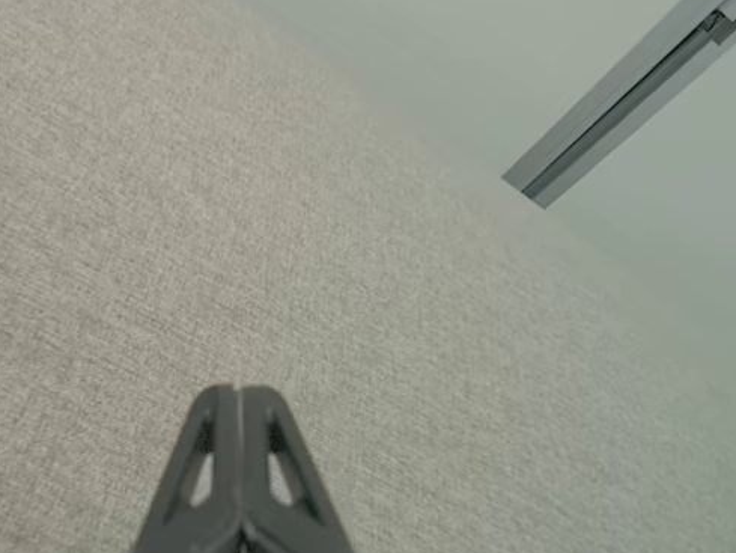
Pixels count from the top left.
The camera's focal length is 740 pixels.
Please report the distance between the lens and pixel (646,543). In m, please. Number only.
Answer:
0.260
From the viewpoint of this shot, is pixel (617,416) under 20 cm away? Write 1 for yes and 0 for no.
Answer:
0
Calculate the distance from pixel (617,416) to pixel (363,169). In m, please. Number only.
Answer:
0.145
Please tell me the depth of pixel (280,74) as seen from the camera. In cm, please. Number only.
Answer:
34.3
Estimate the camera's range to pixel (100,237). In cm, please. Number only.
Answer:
19.2
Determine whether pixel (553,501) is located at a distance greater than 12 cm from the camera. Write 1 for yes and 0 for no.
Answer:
1
